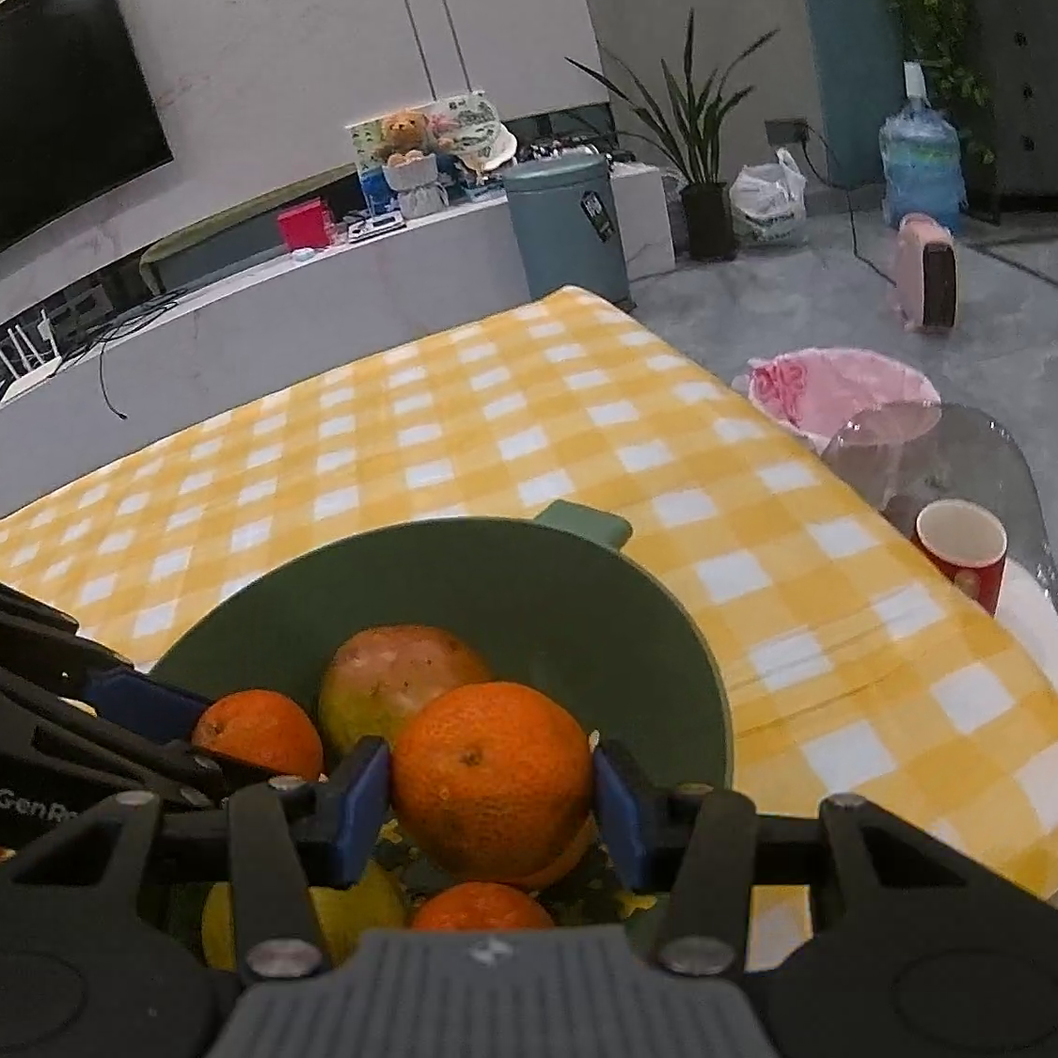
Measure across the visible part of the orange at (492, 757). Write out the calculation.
Physical size ≈ 4.0 cm
Endpoints: (486, 880), (497, 682)
Size in the image = √((497 - 486)² + (880 - 682)²) = 198 px
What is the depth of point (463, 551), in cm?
25.5
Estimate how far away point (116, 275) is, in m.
1.677
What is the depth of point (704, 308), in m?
1.584
